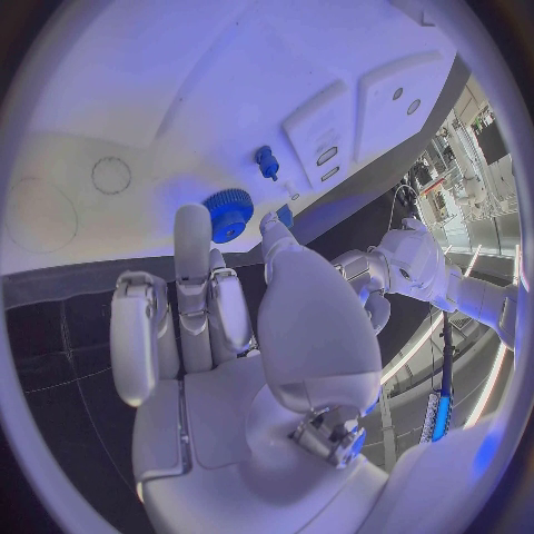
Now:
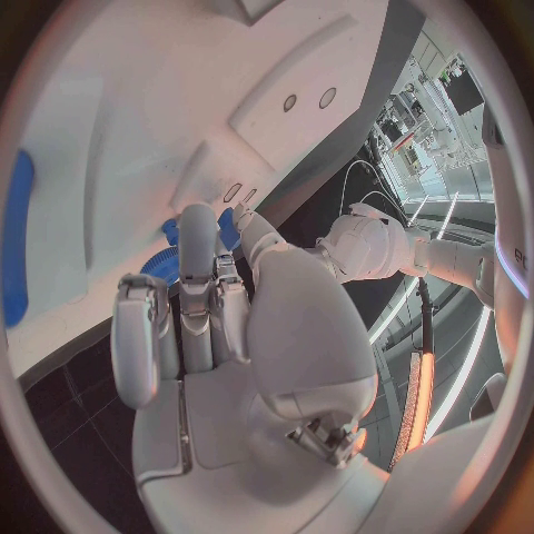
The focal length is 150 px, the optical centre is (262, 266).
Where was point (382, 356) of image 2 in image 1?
[386, 402]
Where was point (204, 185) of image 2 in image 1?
[322, 125]
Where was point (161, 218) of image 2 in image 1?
[269, 135]
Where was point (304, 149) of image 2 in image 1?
[379, 150]
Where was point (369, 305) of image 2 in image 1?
[386, 344]
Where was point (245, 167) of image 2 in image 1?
[348, 135]
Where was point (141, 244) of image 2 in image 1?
[231, 155]
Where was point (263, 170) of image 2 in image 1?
[351, 152]
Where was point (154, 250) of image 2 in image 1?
[233, 180]
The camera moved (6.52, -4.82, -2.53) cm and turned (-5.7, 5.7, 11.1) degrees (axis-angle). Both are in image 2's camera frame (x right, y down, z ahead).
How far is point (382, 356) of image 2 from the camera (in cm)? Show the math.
In image 1: (386, 402)
Lens distortion: too large to triangulate
Depth: about 192.0 cm
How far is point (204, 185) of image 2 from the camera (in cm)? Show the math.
In image 1: (322, 125)
Lens distortion: too large to triangulate
Depth: about 10.8 cm
